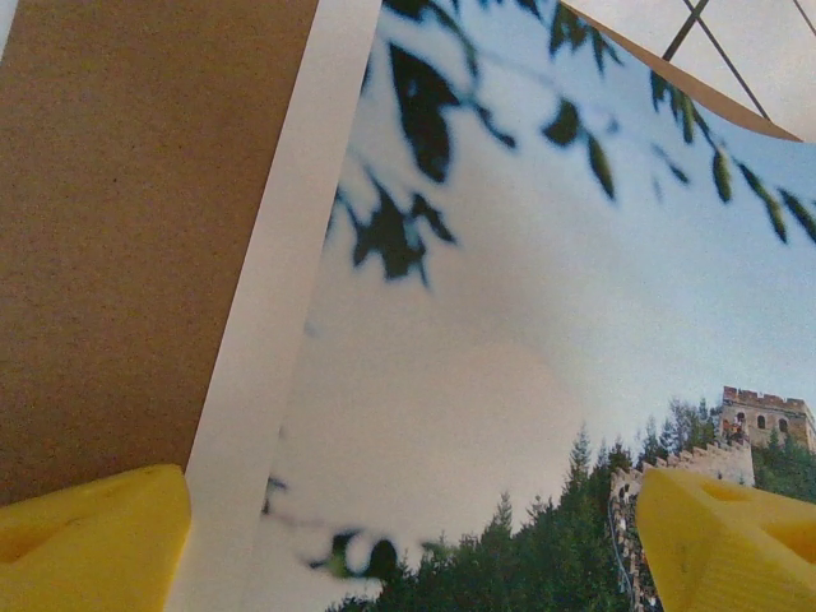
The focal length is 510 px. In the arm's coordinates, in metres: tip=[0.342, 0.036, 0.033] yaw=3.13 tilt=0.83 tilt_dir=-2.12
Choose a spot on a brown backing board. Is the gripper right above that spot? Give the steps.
Brown backing board: at (143, 109)
Where the gripper would land: (361, 480)
Error right in the picture ≈ -0.052 m
Error up in the picture ≈ 0.077 m
Picture right, in the arm's axes = (cos(yaw), sin(yaw)) = (cos(3.13), sin(3.13)) = (-1.000, 0.012)
Picture up, in the arm's axes = (-sin(yaw), cos(yaw)) = (-0.012, -1.000)
Move = error right · picture right + error up · picture up = -0.052 · (-1.000, 0.012) + 0.077 · (-0.012, -1.000) = (0.051, -0.078) m
Goal = tip + move = (0.342, 0.036) + (0.051, -0.078) = (0.393, -0.042) m
Distance to move = √(0.051² + (-0.078)²) = 0.093 m
Lined up (within 0.02 m)? 0.093 ≥ 0.02, so no
